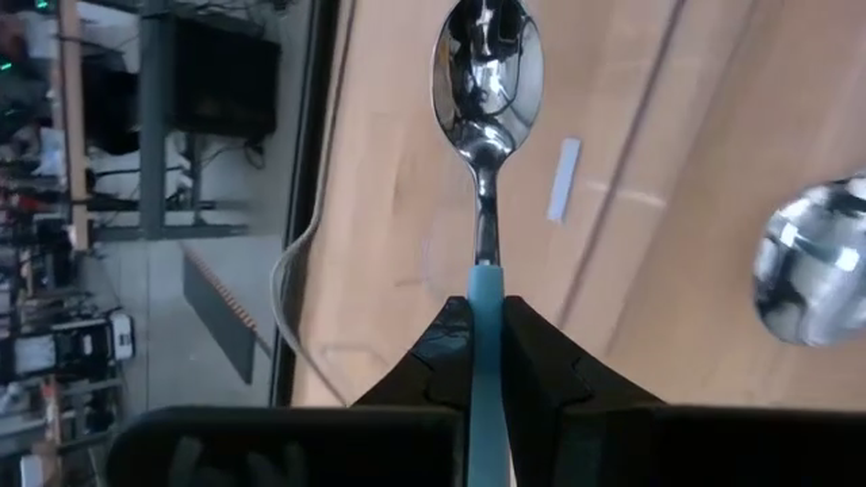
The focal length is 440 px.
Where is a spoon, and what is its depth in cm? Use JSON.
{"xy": [809, 263], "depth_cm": 14.7}
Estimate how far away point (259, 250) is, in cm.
255.9
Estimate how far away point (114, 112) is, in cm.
232.0
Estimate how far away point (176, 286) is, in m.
3.761
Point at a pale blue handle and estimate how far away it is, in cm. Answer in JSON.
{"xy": [489, 433], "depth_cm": 8.9}
